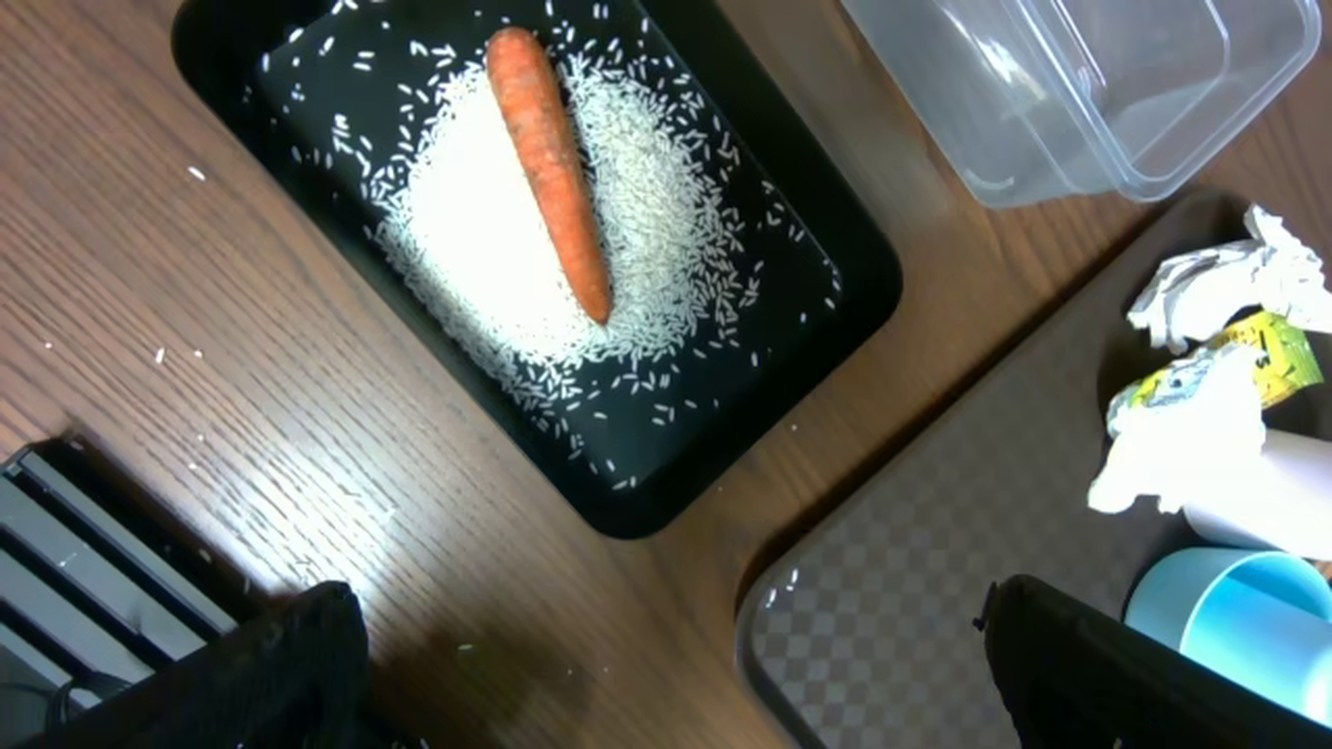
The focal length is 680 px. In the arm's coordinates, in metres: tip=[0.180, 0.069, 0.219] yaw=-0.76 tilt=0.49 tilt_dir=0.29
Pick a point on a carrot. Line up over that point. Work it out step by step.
Carrot: pixel (521, 71)
Spot straight below the gripper: (542, 431)
Gap right in the image ≈ -0.011 m
Gap up in the image ≈ 0.152 m
Image right, in the arm's axes = (cos(yaw), sin(yaw)) = (cos(-0.76), sin(-0.76)) = (0.725, -0.689)
Image up, in the arm's axes = (-sin(yaw), cos(yaw)) = (0.689, 0.725)
Move = gap right · image right + gap up · image up = -0.011 · (0.725, -0.689) + 0.152 · (0.689, 0.725) = (0.097, 0.118) m
Target = tip + move = (0.180, 0.069) + (0.097, 0.118) = (0.277, 0.187) m
Length of the move = √(0.097² + 0.118²) = 0.153 m
Lined up before moving (within 0.02 m)? 0.153 ≥ 0.02, so no
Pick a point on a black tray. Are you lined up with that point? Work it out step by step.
Black tray: pixel (825, 252)
Spot straight below the gripper: (542, 431)
Gap right in the image ≈ 0.139 m
Gap up in the image ≈ 0.087 m
Image right, in the arm's axes = (cos(yaw), sin(yaw)) = (cos(-0.76), sin(-0.76)) = (0.725, -0.689)
Image up, in the arm's axes = (-sin(yaw), cos(yaw)) = (0.689, 0.725)
Move = gap right · image right + gap up · image up = 0.139 · (0.725, -0.689) + 0.087 · (0.689, 0.725) = (0.161, -0.033) m
Target = tip + move = (0.180, 0.069) + (0.161, -0.033) = (0.341, 0.036) m
Length of the move = √(0.161² + (-0.033)²) = 0.164 m
Lined up (within 0.02 m)? 0.164 ≥ 0.02, so no
